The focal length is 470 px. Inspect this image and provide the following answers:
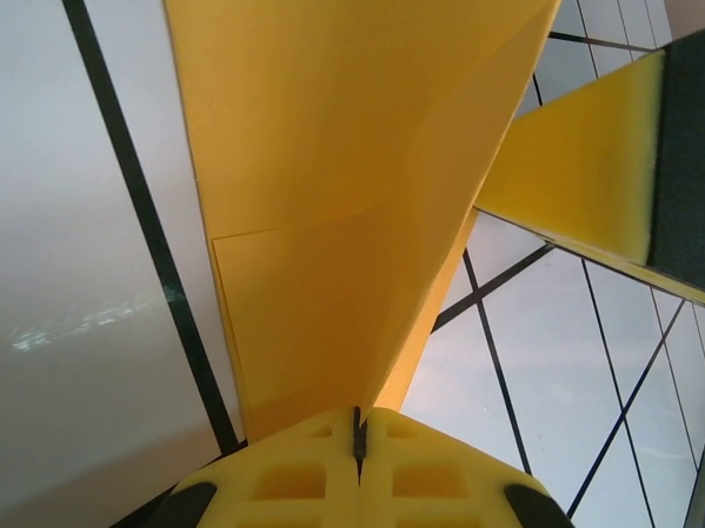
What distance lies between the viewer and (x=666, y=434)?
28.5 cm

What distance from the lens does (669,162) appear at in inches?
3.01

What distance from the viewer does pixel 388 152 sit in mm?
99

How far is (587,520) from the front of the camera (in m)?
0.195

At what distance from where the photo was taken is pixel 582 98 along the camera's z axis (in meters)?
0.083

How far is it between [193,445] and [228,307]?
27 millimetres

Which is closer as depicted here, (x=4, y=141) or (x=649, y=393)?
(x=4, y=141)

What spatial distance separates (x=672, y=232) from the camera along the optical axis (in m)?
0.077

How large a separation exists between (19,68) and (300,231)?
0.186 feet

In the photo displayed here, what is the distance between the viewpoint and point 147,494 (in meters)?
0.082

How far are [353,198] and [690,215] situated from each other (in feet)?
0.202

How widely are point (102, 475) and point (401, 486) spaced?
0.164ft

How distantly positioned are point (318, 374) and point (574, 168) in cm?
6.5

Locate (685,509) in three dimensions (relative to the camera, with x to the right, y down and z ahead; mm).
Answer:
(207, 153, 287)

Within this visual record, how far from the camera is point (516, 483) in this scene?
6.3 cm

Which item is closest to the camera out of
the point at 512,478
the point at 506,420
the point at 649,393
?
the point at 512,478

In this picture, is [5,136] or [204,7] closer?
[5,136]

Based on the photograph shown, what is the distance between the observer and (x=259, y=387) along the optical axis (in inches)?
3.83

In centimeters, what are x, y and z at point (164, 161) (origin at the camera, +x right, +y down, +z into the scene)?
(-3.7, -2.0, 9.2)

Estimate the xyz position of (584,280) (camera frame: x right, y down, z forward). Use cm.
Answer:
(11.5, 0.8, 23.0)

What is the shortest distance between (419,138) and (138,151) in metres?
0.055

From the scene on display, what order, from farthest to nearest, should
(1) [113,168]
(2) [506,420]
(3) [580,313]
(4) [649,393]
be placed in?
1. (4) [649,393]
2. (3) [580,313]
3. (2) [506,420]
4. (1) [113,168]

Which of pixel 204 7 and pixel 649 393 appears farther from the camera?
pixel 649 393
